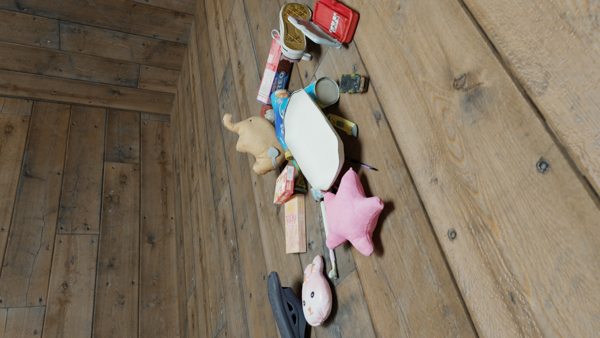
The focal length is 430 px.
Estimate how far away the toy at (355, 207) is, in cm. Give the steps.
Edge pixels: (354, 171), (355, 248)
Real span across the line of sight: about 15.7 cm
Span in the image = sqrt((355 - 354)^2 + (248 - 171)^2) = 77 px
Depth = focal length * real span / span in the image = 430 * 15.7 / 77 = 87.7 cm
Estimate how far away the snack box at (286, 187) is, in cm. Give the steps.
Edge pixels: (288, 165), (281, 204)
Real span across the line of sight: about 11.0 cm
Span in the image = sqrt((288 - 281)^2 + (204 - 165)^2) = 40 px
Depth = focal length * real span / span in the image = 430 * 11.0 / 40 = 118.2 cm
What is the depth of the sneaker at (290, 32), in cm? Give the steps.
Edge pixels: (291, 3), (291, 61)
Real span across the line of sight: about 16.0 cm
Span in the image = 61 - 3 = 58 px
Depth = focal length * real span / span in the image = 430 * 16.0 / 58 = 118.6 cm
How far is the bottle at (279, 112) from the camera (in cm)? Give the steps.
Edge pixels: (283, 89), (287, 159)
Real span across the line of sight: about 20.5 cm
Span in the image = sqrt((287 - 283)^2 + (159 - 89)^2) = 70 px
Depth = focal length * real span / span in the image = 430 * 20.5 / 70 = 125.9 cm
